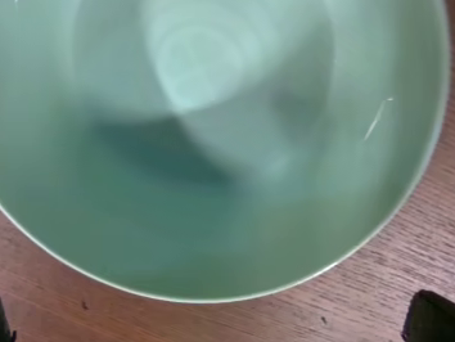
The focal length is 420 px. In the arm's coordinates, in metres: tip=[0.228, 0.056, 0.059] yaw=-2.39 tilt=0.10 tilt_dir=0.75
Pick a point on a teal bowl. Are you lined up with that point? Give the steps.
Teal bowl: at (187, 104)
Where the gripper would land: (228, 177)
Offset right in the picture ~ -0.015 m
Offset up in the picture ~ 0.028 m
Picture right, in the arm's axes = (cos(yaw), sin(yaw)) = (cos(-2.39), sin(-2.39)) = (-0.731, -0.683)
Picture up, in the arm's axes = (-sin(yaw), cos(yaw)) = (0.683, -0.731)
Move = offset right * picture right + offset up * picture up = -0.015 * (-0.731, -0.683) + 0.028 * (0.683, -0.731) = (0.030, -0.010) m
New position = tip + move = (0.228, 0.056) + (0.030, -0.010) = (0.258, 0.046) m
Length of the move = sqrt(0.030**2 + (-0.010)**2) = 0.032 m
Lined up (within 0.02 m)? 0.032 >= 0.02, so no
